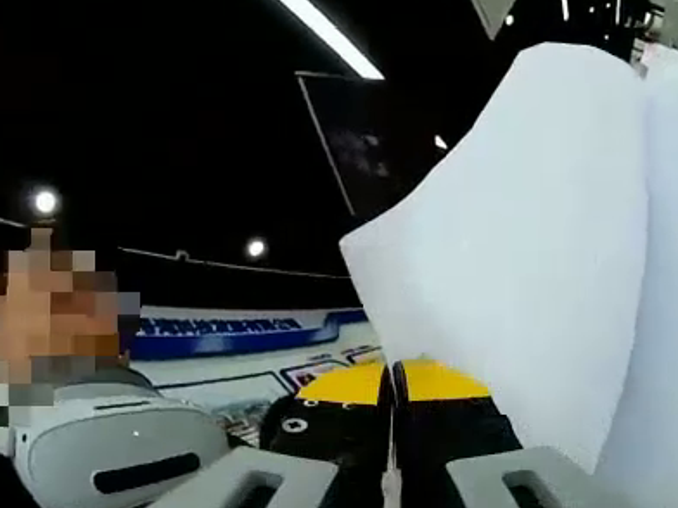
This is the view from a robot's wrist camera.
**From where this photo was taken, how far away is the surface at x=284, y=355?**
Estimated at 2.54 meters.

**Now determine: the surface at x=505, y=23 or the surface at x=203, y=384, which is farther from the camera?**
I think the surface at x=505, y=23.

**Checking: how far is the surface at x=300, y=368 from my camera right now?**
2.48 meters or so.

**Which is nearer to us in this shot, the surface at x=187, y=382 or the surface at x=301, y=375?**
It looks like the surface at x=187, y=382 is nearer.

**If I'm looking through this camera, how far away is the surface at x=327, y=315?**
Close to 3.63 meters.

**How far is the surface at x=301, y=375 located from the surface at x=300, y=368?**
About 0.08 meters apart.

